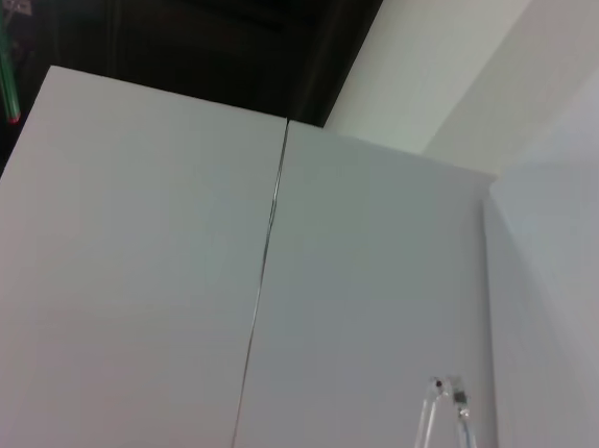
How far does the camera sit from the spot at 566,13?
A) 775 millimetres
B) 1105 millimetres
B)
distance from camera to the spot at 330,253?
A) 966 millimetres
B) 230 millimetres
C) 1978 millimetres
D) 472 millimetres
A)
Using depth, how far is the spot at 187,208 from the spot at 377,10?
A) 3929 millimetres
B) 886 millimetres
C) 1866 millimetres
C)
